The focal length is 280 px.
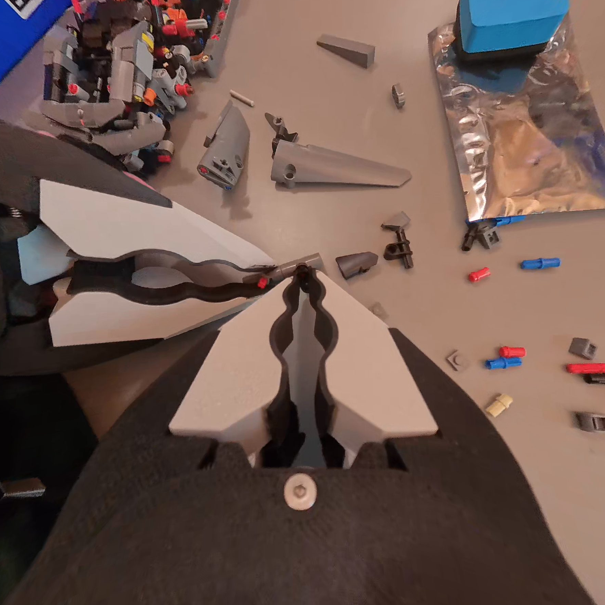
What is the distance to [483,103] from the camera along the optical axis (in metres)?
0.17

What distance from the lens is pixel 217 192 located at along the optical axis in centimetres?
19.6

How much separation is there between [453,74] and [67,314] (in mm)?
254

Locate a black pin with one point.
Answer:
(302, 275)

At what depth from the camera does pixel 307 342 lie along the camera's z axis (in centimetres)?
16.1

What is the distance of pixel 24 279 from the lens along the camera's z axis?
0.11 metres

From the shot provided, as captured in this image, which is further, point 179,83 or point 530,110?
point 179,83

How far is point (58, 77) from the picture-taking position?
0.611ft

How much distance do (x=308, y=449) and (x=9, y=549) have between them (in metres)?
0.13

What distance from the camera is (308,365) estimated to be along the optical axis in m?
0.16

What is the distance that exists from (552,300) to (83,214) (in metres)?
0.22

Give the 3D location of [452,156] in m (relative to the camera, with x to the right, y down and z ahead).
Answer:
(0.093, -0.090, 0.170)

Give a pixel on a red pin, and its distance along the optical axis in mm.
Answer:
(261, 283), 153 mm

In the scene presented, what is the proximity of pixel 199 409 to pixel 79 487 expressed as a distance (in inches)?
0.97

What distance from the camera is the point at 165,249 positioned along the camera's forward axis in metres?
0.12

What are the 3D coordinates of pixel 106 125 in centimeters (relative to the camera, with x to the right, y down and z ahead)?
(-13.4, -12.1, 18.9)

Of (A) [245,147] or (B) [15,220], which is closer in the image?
(B) [15,220]

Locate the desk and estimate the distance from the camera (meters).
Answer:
(331, 90), 0.197 meters

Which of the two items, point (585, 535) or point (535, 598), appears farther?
point (585, 535)

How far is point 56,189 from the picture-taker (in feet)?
0.31
